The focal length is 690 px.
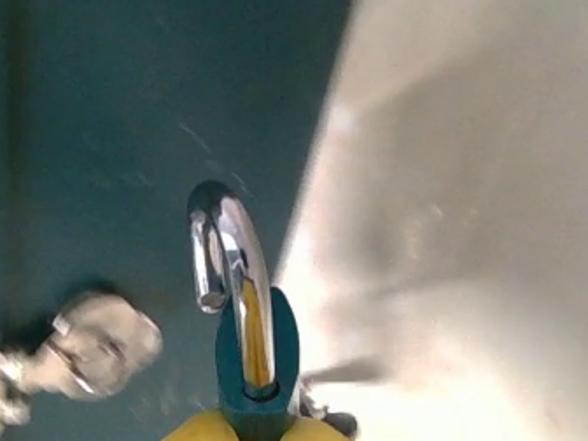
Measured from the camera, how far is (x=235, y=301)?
9.0 centimetres

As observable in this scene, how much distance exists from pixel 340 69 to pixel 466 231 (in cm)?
3.6

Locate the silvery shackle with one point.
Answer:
(228, 245)

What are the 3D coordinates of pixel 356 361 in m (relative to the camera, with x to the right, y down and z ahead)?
(0.012, 0.027, 0.133)

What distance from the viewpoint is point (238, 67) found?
0.105m

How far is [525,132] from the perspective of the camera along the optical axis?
3.79 inches

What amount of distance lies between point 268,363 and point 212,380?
0.199ft

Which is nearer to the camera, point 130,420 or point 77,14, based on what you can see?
point 77,14

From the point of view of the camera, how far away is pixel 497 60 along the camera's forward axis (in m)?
0.097

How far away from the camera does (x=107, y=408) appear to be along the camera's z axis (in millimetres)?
129

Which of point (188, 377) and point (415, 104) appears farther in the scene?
point (188, 377)

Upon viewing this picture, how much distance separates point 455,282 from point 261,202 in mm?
37

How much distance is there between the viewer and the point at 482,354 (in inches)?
4.32

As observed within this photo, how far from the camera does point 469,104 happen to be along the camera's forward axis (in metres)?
0.102

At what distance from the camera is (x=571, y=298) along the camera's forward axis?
0.096 meters

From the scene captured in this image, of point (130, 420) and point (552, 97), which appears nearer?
point (552, 97)

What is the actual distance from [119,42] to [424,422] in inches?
3.20

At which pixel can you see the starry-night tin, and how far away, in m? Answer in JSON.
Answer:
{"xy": [100, 35], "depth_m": 0.086}

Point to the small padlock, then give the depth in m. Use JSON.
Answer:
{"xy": [268, 345], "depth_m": 0.091}

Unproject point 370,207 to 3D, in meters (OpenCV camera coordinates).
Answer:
(0.013, -0.002, 0.122)
